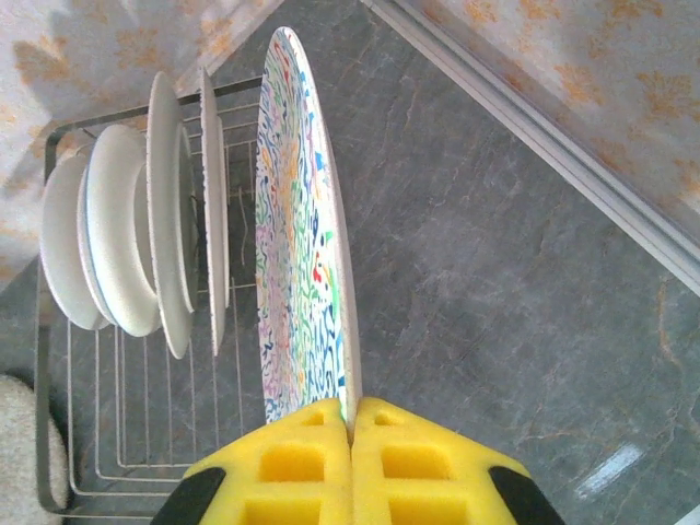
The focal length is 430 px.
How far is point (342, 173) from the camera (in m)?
0.50
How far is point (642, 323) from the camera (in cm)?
40.7
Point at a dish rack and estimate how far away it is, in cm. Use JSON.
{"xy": [147, 412], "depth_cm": 51.6}
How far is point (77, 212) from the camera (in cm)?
38.3
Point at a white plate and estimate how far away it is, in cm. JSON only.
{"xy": [59, 251], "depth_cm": 36.9}
